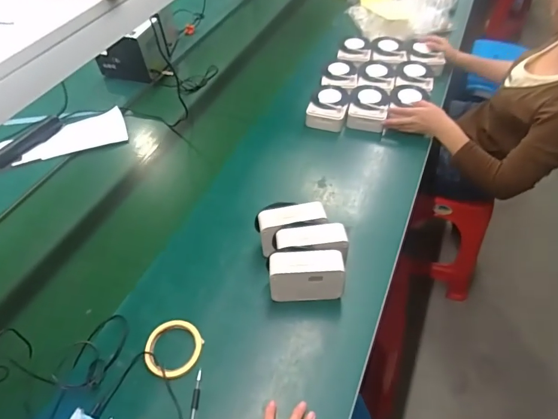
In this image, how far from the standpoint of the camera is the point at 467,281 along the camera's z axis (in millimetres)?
1395

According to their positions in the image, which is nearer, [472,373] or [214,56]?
[472,373]

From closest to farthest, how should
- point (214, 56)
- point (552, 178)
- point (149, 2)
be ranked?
point (149, 2) → point (214, 56) → point (552, 178)

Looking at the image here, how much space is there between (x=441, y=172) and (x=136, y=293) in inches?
35.12

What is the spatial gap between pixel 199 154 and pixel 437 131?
0.59 meters

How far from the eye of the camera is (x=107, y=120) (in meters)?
1.08

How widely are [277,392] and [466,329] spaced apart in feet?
3.32

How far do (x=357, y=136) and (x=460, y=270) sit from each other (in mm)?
665

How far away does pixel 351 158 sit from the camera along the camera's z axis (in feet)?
3.12

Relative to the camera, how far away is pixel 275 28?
4.702 ft

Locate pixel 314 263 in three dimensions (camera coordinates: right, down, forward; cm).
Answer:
(6.0, 9.1, 66.2)

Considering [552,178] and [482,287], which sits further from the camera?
[552,178]

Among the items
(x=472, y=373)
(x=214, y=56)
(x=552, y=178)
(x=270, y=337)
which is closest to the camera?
(x=270, y=337)

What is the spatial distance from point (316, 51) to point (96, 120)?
2.222 feet

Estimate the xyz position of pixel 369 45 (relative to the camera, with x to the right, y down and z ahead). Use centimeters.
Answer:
(27.1, -49.4, 117.3)

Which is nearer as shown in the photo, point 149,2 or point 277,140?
point 149,2

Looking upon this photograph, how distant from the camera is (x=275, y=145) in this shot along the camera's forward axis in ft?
3.31

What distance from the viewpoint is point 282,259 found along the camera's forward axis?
0.67 meters

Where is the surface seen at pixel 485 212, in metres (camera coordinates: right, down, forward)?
(0.630, 0.010, 1.192)

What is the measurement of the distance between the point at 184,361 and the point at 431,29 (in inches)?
48.76

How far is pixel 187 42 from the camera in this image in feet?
4.54

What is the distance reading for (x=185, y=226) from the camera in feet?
2.72

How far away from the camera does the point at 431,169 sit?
115.9cm
